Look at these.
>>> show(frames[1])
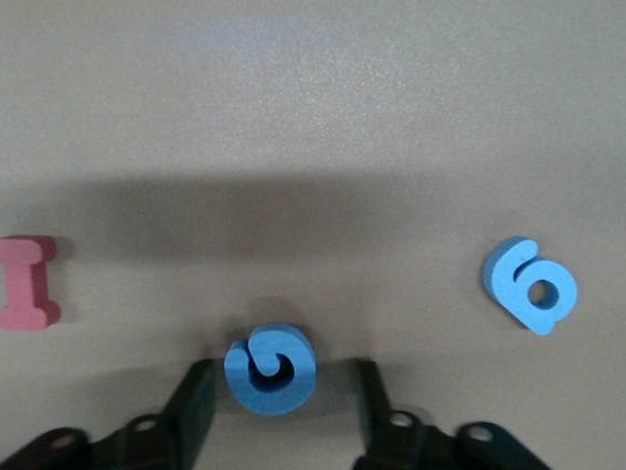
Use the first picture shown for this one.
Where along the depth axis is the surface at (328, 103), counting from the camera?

I'd say 140 mm.

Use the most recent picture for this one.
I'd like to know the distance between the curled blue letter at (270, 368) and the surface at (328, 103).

I'd say 93 mm.

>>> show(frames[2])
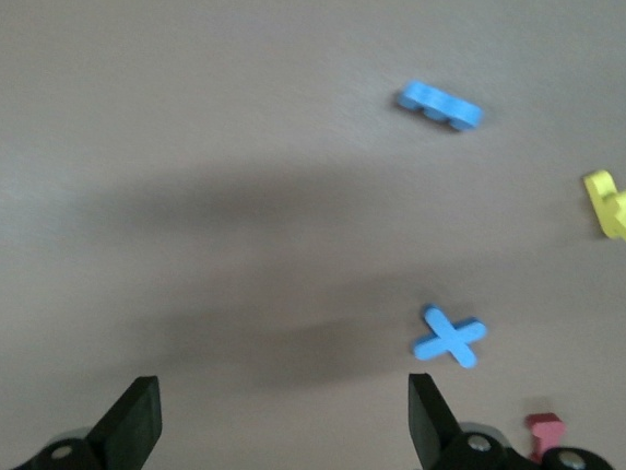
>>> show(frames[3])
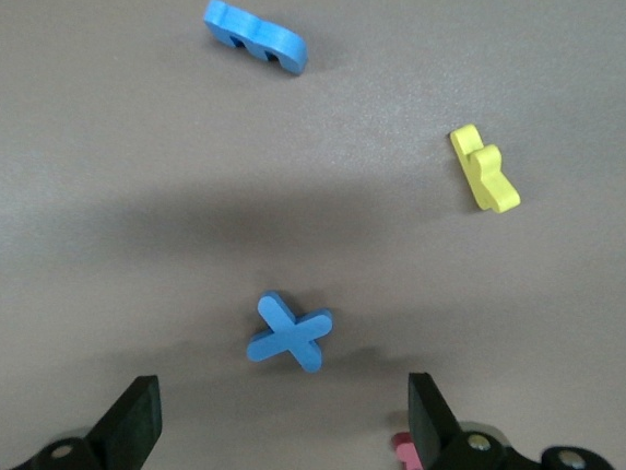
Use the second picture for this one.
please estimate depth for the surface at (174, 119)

That's 209 mm.

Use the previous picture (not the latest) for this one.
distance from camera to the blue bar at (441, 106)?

It's roughly 182 mm from the lens.

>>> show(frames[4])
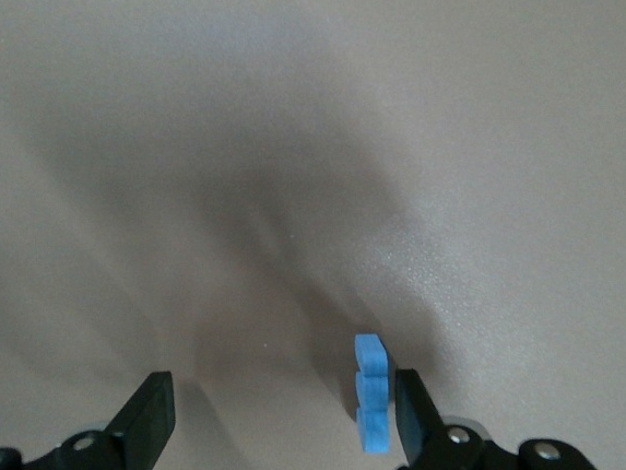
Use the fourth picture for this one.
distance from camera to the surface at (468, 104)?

About 147 mm from the camera.

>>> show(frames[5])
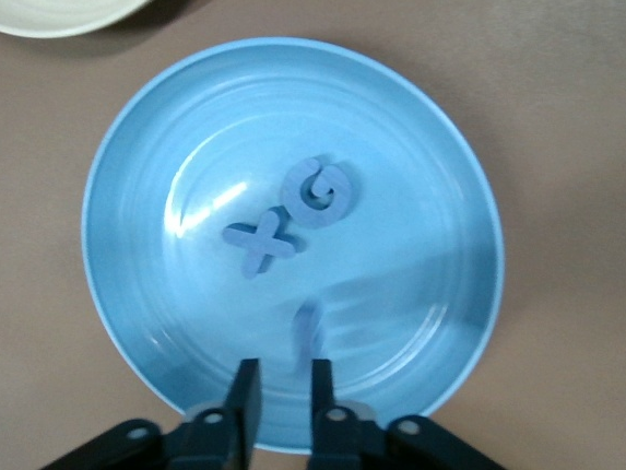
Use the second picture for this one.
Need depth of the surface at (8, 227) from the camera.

Looks like 223 mm.

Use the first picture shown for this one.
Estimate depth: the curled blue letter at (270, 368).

It's roughly 149 mm from the lens.

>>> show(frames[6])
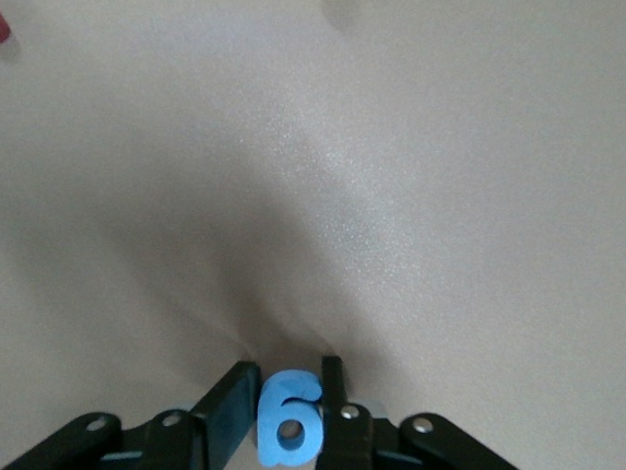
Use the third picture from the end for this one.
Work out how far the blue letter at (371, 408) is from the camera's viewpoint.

Around 134 mm.

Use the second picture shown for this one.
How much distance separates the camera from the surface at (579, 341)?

Roughly 224 mm.

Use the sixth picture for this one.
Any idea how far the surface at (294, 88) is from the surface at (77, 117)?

The distance is about 75 mm.

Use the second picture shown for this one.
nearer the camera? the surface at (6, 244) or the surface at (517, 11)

That would be the surface at (517, 11).

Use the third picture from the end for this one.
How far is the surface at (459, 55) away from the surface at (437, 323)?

Around 96 mm.

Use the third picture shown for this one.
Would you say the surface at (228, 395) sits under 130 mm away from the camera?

Nope

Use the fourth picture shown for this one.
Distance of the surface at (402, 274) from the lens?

That's 152 mm.

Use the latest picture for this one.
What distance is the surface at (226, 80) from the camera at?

Close to 146 mm.

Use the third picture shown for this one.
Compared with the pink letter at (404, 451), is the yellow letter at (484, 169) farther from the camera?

Nope

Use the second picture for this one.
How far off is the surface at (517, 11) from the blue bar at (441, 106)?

Just about 63 mm.

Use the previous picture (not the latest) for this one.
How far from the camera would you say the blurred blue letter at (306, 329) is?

Somewhere near 218 mm.

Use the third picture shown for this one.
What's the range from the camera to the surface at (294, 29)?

Around 164 mm.

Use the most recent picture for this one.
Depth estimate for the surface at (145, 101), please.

That's 144 mm.

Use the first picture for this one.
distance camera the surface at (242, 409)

159 mm or so.

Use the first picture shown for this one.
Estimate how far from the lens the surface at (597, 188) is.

It's 148 mm away.

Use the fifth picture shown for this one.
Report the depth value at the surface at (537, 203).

Maybe 191 mm.

